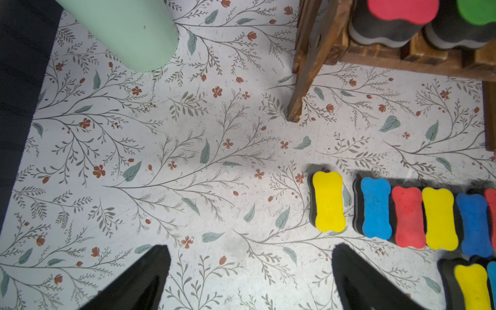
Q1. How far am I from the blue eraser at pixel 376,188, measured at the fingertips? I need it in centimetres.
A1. 20.9 cm

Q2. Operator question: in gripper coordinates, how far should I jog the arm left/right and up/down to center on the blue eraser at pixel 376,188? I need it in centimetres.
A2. right: 16.5 cm, down: 4.9 cm

